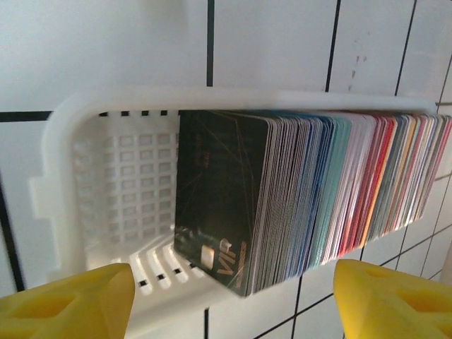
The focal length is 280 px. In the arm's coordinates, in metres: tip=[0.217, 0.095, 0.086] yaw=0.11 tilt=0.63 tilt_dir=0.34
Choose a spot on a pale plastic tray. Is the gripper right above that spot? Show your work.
Pale plastic tray: pixel (104, 191)
Going straight down, the gripper lands at: (150, 201)
Offset right in the image: about -0.022 m
Offset up in the image: about 0.011 m
Image right, in the arm's axes = (cos(yaw), sin(yaw)) = (cos(0.11), sin(0.11)) = (0.994, 0.110)
Image up, in the arm's axes = (-sin(yaw), cos(yaw)) = (-0.110, 0.994)
Move = offset right * image right + offset up * image up = -0.022 * (0.994, 0.110) + 0.011 * (-0.110, 0.994) = (-0.023, 0.009) m
New position = tip + move = (0.217, 0.095) + (-0.023, 0.009) = (0.194, 0.104) m
Distance to move = sqrt((-0.023)^2 + 0.009^2) = 0.025 m
Lined up (within 0.02 m)? 0.025 >= 0.02, so no
